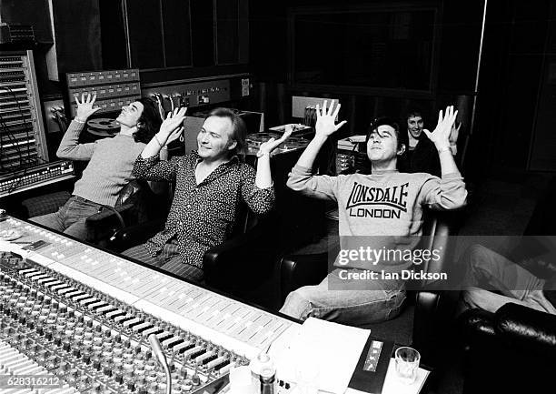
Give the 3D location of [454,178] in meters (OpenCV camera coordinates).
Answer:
(0.78, -0.08, 2.29)

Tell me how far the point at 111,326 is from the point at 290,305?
879 millimetres

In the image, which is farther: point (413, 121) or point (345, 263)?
point (413, 121)

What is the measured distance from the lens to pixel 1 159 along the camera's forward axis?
11.8 ft

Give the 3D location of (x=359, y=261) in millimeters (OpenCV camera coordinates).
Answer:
(378, 300, 2406)

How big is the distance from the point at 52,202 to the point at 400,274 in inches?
92.8

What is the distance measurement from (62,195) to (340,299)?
7.38 feet

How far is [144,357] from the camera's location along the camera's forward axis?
1.35 metres

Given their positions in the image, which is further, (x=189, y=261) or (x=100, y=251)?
(x=189, y=261)

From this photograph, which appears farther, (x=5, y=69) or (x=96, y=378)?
(x=5, y=69)

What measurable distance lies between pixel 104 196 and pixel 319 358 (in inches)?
92.2

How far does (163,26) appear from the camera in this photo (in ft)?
16.6

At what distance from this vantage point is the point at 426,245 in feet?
8.08

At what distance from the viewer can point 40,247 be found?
210 centimetres

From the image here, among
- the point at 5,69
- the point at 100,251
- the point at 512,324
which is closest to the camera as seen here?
the point at 512,324

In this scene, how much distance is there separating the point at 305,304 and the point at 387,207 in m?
0.62

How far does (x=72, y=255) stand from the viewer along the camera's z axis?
6.62 feet

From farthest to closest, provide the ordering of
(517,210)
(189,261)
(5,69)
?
(517,210) > (5,69) > (189,261)

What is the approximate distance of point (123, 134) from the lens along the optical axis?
3.45 meters

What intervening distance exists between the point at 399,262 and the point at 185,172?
1198 millimetres

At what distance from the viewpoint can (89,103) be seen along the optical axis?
3.60 m

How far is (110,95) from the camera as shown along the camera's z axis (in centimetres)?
428

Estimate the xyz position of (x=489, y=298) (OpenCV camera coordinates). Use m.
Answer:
(0.90, 0.43, 2.20)
